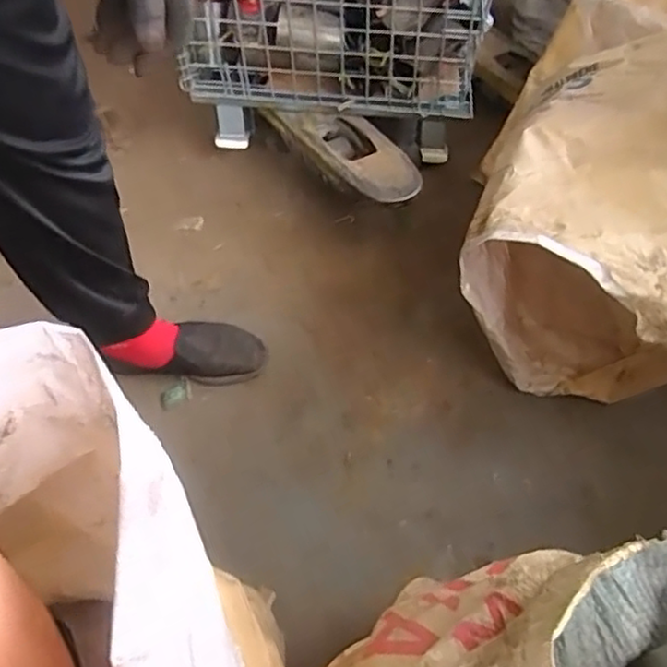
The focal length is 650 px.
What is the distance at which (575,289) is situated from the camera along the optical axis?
1159 millimetres

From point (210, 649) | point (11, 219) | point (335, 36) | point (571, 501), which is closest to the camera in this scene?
point (210, 649)

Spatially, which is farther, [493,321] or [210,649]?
[493,321]

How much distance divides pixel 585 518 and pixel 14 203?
848 millimetres

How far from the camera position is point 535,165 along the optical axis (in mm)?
893

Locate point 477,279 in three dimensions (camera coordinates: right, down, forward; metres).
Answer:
(0.214, -0.080, 0.918)

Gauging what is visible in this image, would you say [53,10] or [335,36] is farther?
[335,36]

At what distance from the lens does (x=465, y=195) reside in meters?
1.39

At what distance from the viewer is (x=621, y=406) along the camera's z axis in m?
1.02

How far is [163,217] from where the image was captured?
54.60 inches

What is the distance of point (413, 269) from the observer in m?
1.24

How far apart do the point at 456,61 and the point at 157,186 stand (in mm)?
689

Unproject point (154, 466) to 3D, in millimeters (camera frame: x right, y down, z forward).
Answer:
(-98, 74, 387)

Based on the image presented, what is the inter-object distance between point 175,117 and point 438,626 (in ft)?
4.54

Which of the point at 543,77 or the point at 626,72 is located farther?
the point at 543,77

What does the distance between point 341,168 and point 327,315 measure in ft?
0.98

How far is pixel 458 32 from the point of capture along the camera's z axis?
1204 mm

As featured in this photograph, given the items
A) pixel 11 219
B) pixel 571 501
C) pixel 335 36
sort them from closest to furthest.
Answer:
pixel 11 219 < pixel 571 501 < pixel 335 36

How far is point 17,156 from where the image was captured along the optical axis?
28.52 inches

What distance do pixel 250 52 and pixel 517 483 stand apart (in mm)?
962

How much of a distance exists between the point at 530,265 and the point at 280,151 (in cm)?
64.6

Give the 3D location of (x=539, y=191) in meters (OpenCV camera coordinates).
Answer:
(0.288, -0.198, 0.857)

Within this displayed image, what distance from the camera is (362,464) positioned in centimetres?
100.3
